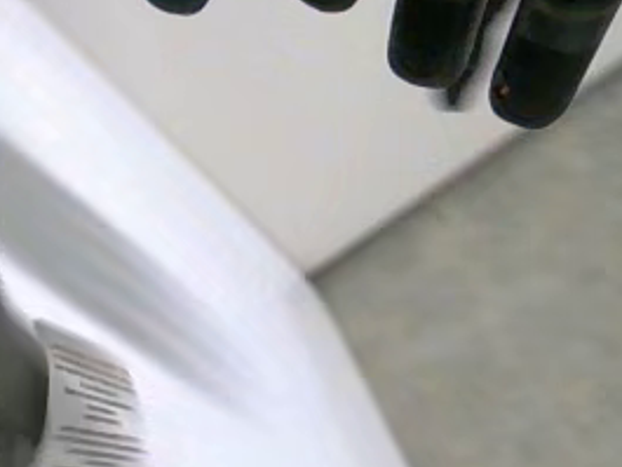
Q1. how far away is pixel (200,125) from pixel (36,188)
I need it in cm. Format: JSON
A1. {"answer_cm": 36.1}

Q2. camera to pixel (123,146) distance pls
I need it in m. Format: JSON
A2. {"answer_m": 0.613}

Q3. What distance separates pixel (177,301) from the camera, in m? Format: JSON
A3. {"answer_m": 0.502}

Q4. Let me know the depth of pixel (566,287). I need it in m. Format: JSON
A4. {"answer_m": 0.817}

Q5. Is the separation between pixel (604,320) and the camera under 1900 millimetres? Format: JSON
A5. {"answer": true}

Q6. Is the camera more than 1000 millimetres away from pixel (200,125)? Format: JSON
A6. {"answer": false}

